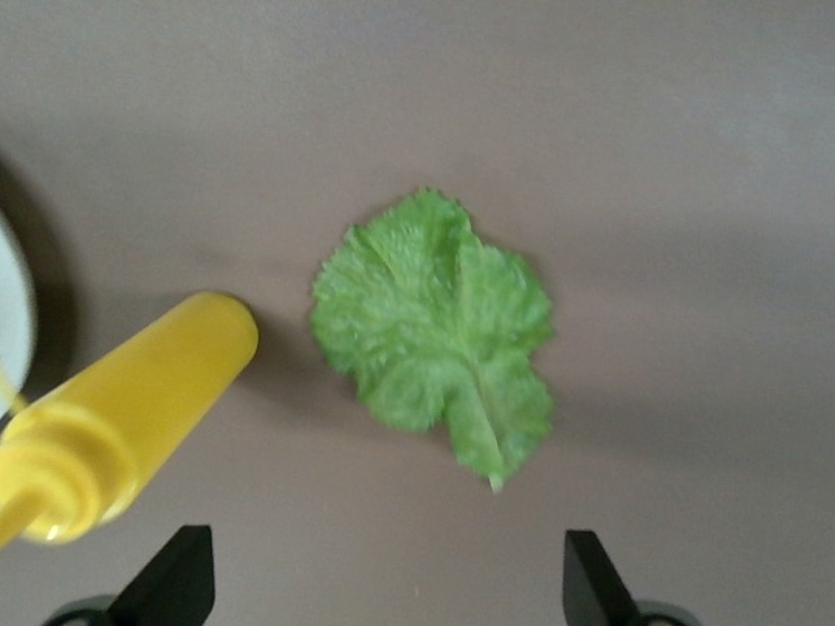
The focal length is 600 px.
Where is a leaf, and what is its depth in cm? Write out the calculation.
Position in the image: (434, 315)
Endpoints: (341, 246), (548, 423)
Size in pixels = sqrt((548 - 341)^2 + (423 - 246)^2) = 272 px
True size: about 14.8 cm
Distance = focal length * true size / size in pixels = 600 * 14.8 / 272 = 32.6 cm
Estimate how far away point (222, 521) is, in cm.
37.1
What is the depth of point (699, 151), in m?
0.288
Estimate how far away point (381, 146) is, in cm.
29.3
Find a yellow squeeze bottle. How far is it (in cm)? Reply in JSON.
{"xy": [73, 460], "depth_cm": 18.6}
